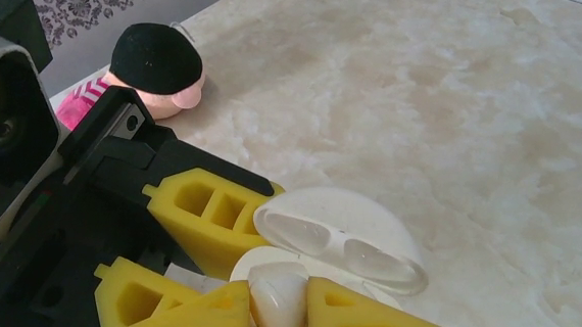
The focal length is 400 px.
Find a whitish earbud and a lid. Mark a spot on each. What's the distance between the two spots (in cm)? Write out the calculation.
Whitish earbud: pixel (278, 287), depth ≈ 8.5 cm
Lid: pixel (334, 226), depth ≈ 10.3 cm
Difference in the image plane ≈ 1.7 cm
Depth difference = 10.3 - 8.5 = 1.8 cm
Distance = √(difference in the image plane² + depth difference²) = √(1.7² + 1.8²) = 2.5 cm
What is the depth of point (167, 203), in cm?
12.0
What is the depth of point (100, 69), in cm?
56.9
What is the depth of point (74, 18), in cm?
56.9
